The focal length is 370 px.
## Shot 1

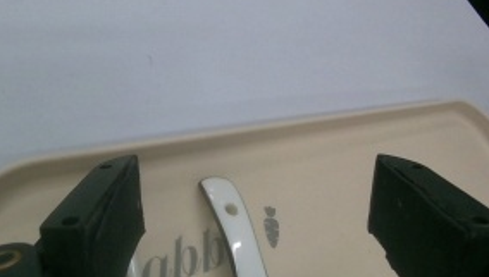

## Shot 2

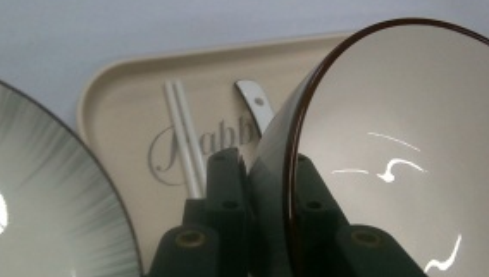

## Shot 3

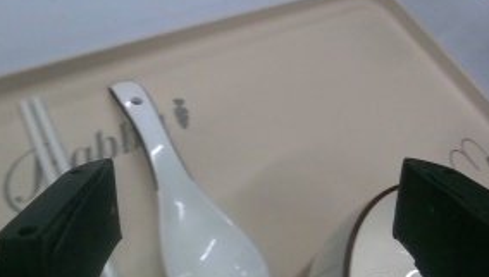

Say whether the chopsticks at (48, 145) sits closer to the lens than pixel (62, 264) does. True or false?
false
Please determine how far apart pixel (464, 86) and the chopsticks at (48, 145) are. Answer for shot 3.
about 0.33 metres
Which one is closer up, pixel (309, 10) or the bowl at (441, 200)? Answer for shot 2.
the bowl at (441, 200)
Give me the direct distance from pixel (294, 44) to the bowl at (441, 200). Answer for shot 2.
about 0.13 metres
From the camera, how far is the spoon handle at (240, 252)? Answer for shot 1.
about 0.15 metres
